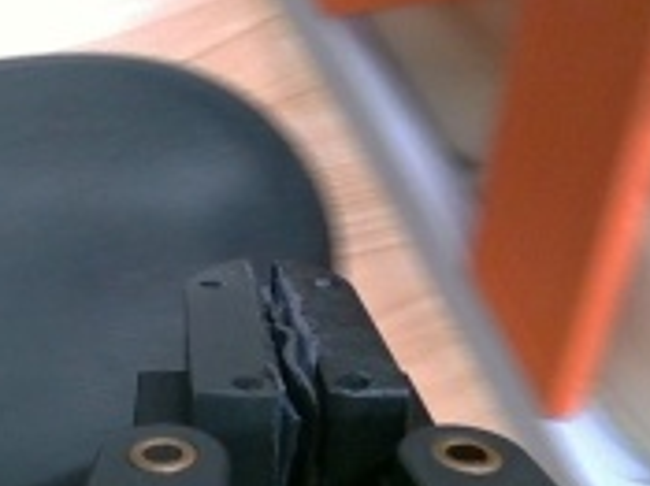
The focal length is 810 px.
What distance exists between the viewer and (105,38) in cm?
19.1

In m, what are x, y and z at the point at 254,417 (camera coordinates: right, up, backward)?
(-0.007, -0.017, -0.078)

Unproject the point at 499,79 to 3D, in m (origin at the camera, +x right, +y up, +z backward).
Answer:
(0.035, 0.034, -0.182)

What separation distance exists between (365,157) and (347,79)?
19 mm

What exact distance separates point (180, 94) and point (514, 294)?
0.08 meters

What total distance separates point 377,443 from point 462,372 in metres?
0.11

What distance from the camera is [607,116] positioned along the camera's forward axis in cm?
14.7

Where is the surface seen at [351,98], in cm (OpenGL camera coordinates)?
(0.5, 3.5, -20.5)

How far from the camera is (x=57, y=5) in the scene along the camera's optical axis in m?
0.19

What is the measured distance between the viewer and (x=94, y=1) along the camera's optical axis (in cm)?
19.5

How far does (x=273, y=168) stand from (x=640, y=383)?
8.5cm

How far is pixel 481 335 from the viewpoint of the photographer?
7.31 inches

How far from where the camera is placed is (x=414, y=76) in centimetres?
20.1

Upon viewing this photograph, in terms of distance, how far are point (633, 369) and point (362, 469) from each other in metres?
0.11

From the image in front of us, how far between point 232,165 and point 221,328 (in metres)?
0.06

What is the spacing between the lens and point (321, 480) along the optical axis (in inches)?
3.16

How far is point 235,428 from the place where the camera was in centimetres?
7.8

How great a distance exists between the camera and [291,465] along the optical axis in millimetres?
84
